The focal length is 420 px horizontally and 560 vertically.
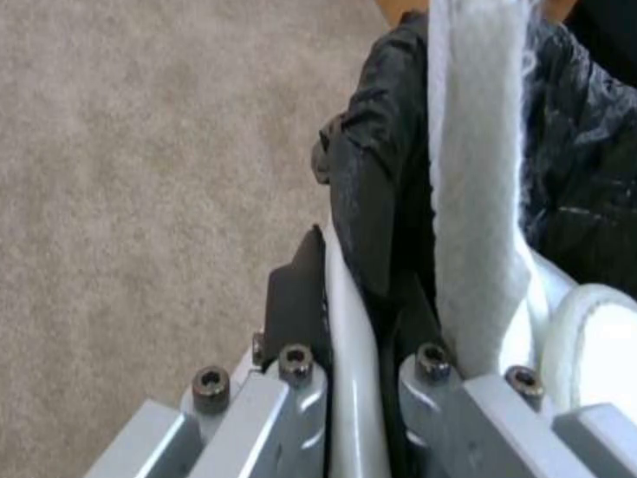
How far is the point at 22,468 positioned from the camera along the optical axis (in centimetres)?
37.5

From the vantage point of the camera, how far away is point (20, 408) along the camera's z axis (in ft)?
1.305

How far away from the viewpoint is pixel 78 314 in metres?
0.464

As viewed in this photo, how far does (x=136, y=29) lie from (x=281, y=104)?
274 millimetres

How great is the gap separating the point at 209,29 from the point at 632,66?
948 mm

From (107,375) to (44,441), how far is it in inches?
2.93

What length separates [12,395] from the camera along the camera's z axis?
0.401m

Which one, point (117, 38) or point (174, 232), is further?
point (117, 38)

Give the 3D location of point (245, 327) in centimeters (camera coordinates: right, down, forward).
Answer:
(-9.4, 8.5, 53.2)

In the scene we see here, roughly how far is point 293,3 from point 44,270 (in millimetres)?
710

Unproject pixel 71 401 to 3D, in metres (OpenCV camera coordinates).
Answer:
(-0.257, 0.127, 0.418)

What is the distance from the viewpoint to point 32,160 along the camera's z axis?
538 mm

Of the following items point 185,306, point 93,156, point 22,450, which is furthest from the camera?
point 93,156

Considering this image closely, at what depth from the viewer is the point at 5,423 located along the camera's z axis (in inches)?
15.24

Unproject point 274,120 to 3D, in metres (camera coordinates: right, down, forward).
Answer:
(-0.080, -0.158, 0.753)

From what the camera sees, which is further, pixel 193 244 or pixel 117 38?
pixel 117 38

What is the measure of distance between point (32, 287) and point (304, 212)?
37.5cm

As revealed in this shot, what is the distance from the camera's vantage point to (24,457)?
0.380m

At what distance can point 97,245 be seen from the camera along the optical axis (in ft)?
1.685

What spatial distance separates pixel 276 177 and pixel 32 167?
1.124ft

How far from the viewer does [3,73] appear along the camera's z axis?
1.930 ft

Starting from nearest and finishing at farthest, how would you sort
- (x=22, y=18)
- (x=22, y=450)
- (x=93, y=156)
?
1. (x=22, y=450)
2. (x=93, y=156)
3. (x=22, y=18)

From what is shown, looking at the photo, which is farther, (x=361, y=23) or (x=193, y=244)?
(x=361, y=23)
